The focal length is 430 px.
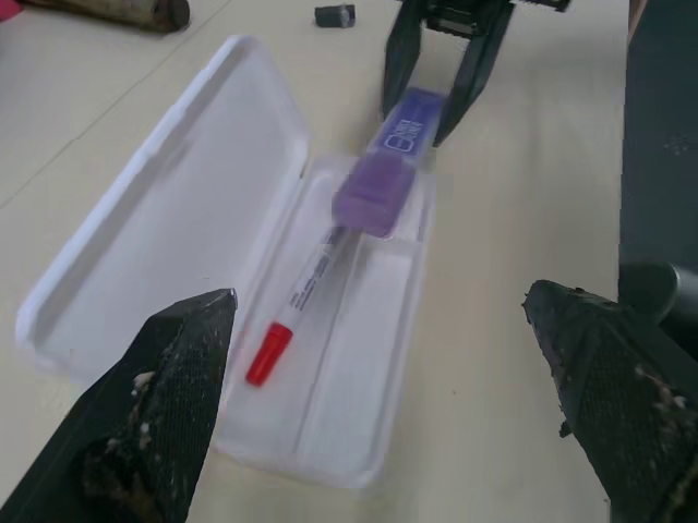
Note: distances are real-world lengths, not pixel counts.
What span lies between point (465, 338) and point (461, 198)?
0.329 feet

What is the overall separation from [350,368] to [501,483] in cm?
8.7

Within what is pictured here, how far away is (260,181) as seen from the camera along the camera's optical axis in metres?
0.250

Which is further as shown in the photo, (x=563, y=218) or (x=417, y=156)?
(x=563, y=218)

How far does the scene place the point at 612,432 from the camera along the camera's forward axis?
0.233ft

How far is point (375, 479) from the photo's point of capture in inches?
7.66

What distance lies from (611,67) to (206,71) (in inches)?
14.33

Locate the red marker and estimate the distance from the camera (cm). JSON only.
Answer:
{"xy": [302, 307], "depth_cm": 22.5}

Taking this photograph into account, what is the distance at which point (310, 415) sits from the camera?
208 millimetres

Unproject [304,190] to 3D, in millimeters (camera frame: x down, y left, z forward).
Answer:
(-48, 29, 284)

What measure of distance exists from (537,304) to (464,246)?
6.67 inches

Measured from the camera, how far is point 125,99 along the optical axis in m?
0.346

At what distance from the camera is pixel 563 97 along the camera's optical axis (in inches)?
13.94

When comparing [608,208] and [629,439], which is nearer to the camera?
[629,439]

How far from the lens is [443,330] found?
23.4 cm

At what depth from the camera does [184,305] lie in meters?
0.086

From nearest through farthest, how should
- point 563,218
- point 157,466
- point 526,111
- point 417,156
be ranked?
point 157,466
point 417,156
point 563,218
point 526,111

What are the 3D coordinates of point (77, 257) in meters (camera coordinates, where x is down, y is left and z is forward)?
(-0.002, 0.096, 0.151)
